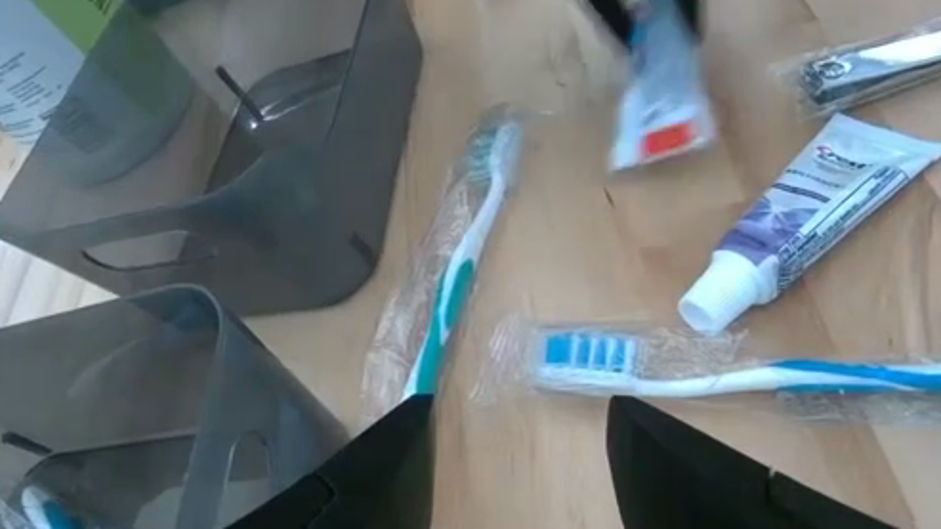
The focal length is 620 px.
Within 20 millimeters, is the end effector aimed at the blue-and-white toothbrush seen at (585, 359)? Reply YES or NO.
Answer:
NO
How far would the fingers have to move in a straight line to touch the small soft white tube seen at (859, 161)?
Answer:
~168 millimeters
Going by the picture from the wrist, should the gripper shift up or shift down to point at the teal-and-white toothbrush seen at (495, 146)?
Answer:
Up
How far forward is the blue-and-white toothbrush seen at (585, 359), measured from the fingertips along where the gripper points?
Answer:
~84 millimeters
